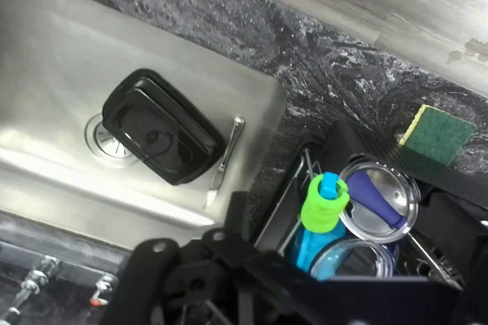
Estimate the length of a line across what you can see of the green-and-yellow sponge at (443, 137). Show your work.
Actual size ≈ 8.5 cm
Edge pixels: (411, 123), (463, 146)
Size in the image = √((463 − 411)² + (146 − 123)²) = 57 px
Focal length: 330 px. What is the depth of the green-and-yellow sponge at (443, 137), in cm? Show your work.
Depth = focal length × actual size / size in the image = 330 × 8.5 / 57 = 49.2 cm
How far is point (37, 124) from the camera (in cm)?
63.5
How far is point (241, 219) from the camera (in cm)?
12.9
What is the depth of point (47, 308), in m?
0.574
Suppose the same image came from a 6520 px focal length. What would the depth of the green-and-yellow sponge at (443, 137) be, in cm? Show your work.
Depth = focal length × actual size / size in the image = 6520 × 8.5 / 57 = 972.3 cm
